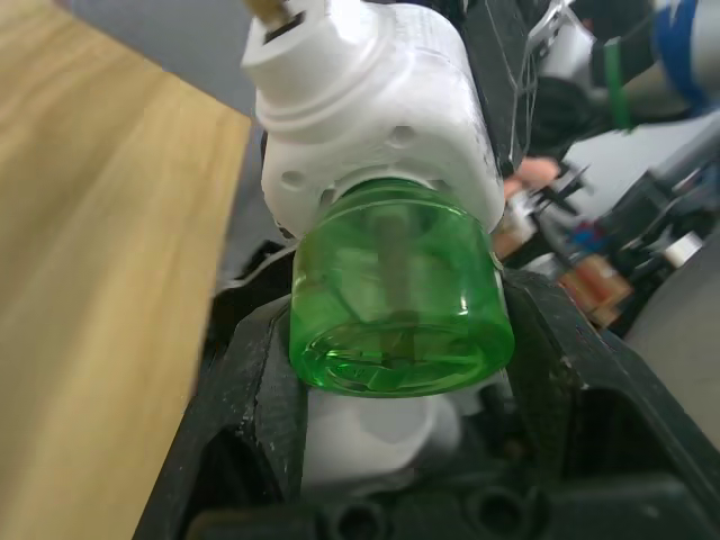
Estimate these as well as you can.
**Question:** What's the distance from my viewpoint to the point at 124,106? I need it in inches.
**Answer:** about 14.1 inches

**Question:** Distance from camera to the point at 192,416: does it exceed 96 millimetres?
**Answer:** no

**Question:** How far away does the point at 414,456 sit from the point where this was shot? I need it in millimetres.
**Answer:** about 322 millimetres

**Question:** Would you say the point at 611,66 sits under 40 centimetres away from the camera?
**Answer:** yes

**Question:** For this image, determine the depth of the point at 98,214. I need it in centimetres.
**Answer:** about 27.6 centimetres

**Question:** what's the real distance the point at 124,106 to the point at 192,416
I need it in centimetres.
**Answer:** about 37.5 centimetres

